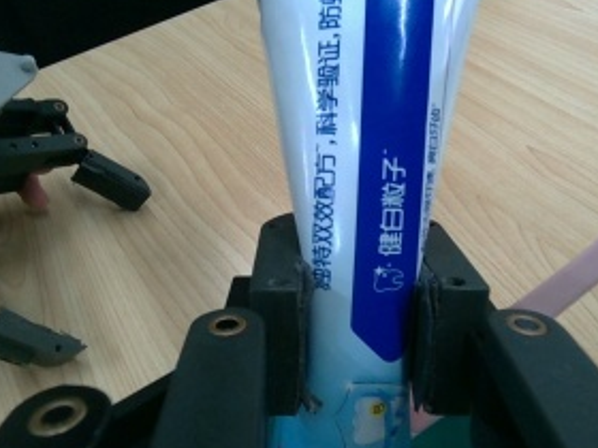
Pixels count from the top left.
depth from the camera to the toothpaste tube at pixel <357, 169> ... 0.07 m
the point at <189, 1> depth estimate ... 1.13 m
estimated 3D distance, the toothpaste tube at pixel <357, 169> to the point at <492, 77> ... 0.31 m
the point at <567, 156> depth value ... 0.28 m
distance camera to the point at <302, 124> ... 0.07 m
